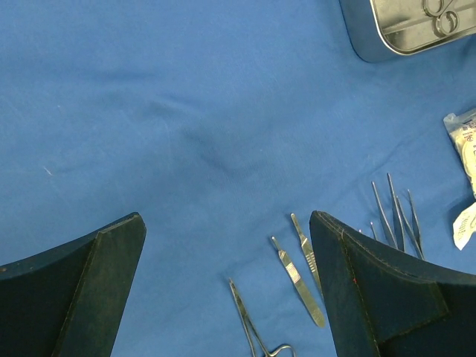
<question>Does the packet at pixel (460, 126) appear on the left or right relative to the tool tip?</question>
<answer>right</answer>
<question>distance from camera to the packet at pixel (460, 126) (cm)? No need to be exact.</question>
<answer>31</answer>
